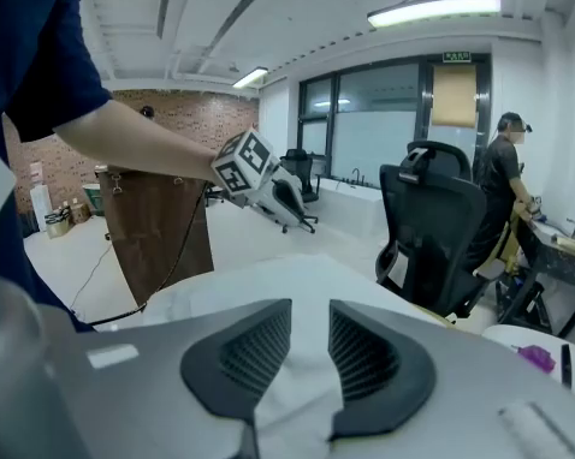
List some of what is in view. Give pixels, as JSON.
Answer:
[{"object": "person", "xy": [503, 188]}]

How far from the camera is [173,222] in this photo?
0.679m

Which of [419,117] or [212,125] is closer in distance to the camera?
[419,117]

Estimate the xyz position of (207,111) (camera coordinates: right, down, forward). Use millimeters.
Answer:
(-1935, -2678, 3601)

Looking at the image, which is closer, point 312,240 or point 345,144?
point 312,240

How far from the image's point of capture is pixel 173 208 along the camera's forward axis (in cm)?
66.0

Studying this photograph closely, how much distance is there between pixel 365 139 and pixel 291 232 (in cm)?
193.9

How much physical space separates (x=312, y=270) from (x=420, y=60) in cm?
315.0

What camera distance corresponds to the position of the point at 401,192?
0.679 metres

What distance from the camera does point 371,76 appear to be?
6.992 feet

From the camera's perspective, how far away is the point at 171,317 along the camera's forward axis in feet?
0.767

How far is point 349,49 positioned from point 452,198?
3.002 meters

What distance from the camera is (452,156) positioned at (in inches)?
17.00

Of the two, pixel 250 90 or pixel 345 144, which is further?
pixel 250 90

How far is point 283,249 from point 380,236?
137.7 cm

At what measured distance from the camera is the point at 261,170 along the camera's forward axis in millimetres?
280

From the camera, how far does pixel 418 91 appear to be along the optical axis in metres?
1.670

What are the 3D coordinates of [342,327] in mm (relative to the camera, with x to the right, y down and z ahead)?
(28, 53, 89)
